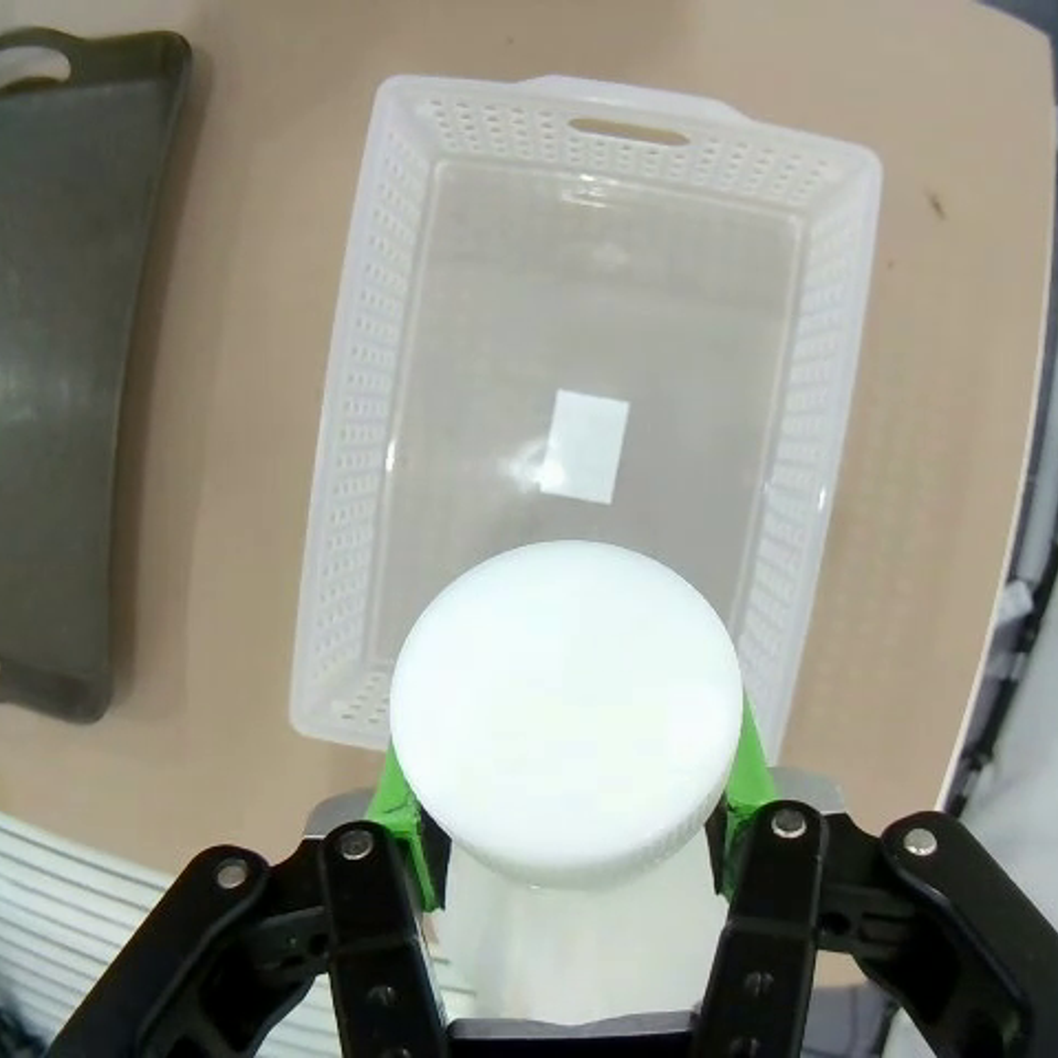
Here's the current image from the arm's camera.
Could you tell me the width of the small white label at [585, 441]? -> 1.4 in
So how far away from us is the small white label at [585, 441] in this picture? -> 15.2 in
